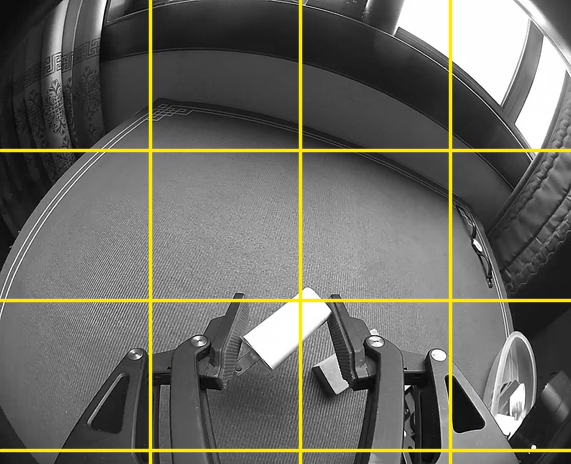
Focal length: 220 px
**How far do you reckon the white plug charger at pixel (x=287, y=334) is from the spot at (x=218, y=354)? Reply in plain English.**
Roughly 37 mm in a straight line.

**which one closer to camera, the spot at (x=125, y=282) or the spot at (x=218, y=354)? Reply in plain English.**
The spot at (x=218, y=354), by the look of it.

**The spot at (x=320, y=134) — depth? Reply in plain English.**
The spot at (x=320, y=134) sits about 362 mm away.

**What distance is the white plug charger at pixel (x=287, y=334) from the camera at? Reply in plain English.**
It's roughly 98 mm from the lens.

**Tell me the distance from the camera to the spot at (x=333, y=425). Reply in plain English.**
Roughly 119 mm.

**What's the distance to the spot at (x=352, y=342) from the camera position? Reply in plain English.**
It's 78 mm away.

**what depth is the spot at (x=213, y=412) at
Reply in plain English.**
Maybe 110 mm.

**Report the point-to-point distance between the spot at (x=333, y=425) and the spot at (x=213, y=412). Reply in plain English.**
88 mm or so.

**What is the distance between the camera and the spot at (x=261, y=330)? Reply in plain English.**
It's roughly 98 mm from the lens.

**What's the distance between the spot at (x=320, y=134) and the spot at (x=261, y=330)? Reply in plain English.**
~362 mm

